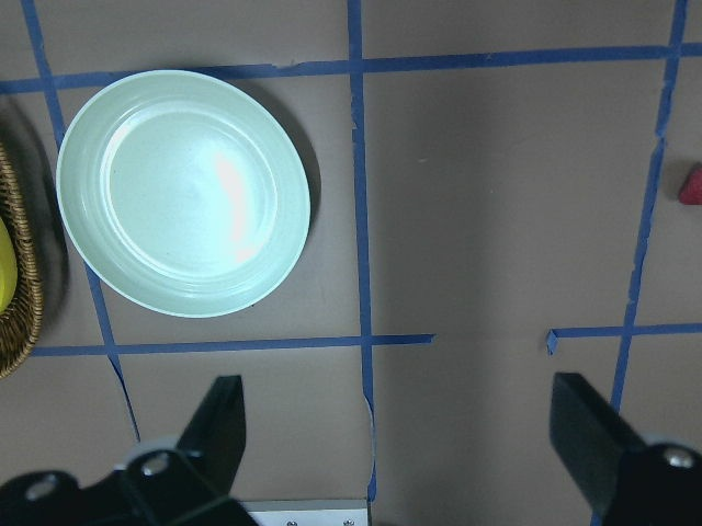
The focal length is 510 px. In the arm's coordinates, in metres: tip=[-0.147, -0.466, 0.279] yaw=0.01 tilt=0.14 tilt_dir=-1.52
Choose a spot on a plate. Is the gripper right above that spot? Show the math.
Plate: at (181, 181)
Where the gripper would land: (377, 195)
Offset right in the image ≈ -0.158 m
Offset up in the image ≈ 0.017 m
Image right, in the arm's axes = (cos(yaw), sin(yaw)) = (cos(0.01), sin(0.01)) = (1.000, 0.010)
Image up, in the arm's axes = (-sin(yaw), cos(yaw)) = (-0.010, 1.000)
Move = offset right × image right + offset up × image up = -0.158 × (1.000, 0.010) + 0.017 × (-0.010, 1.000) = (-0.158, 0.015) m
Target = tip + move = (-0.147, -0.466) + (-0.158, 0.015) = (-0.305, -0.451) m
Distance to move = √((-0.158)² + 0.015²) = 0.159 m
Lined up (within 0.02 m)? 0.159 ≥ 0.02, so no
